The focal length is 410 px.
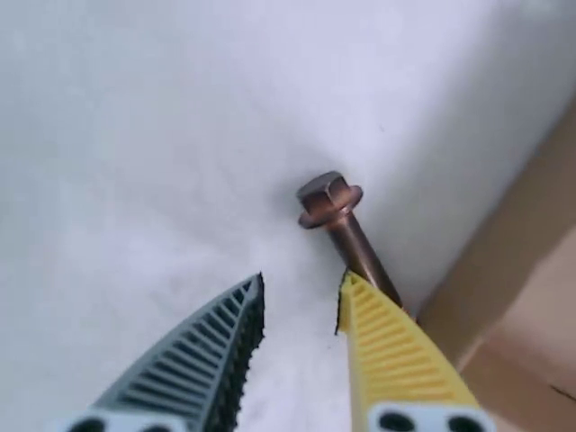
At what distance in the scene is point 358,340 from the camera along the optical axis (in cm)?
10.1

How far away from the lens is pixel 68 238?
15.1cm

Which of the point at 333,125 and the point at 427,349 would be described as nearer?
the point at 427,349

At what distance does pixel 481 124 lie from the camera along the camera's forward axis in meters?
0.149

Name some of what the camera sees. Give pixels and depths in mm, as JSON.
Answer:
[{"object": "copper bolt", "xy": [332, 199], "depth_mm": 137}, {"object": "box wall", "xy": [503, 271], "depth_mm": 139}]

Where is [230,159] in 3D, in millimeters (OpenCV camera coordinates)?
(-21, -20, 147)

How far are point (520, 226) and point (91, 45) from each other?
159 millimetres

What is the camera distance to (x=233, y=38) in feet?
0.455

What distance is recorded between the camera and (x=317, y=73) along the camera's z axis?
0.142 meters

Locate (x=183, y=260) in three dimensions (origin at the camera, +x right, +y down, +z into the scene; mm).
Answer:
(-40, 17, 155)

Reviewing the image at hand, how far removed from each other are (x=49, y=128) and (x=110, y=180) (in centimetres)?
2.7

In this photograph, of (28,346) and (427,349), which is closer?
(427,349)

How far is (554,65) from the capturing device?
5.71 inches

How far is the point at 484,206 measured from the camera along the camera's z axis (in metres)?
0.155

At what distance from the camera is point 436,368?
0.088 m

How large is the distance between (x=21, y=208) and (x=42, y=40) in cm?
5.9

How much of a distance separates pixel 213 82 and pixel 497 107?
0.102 m
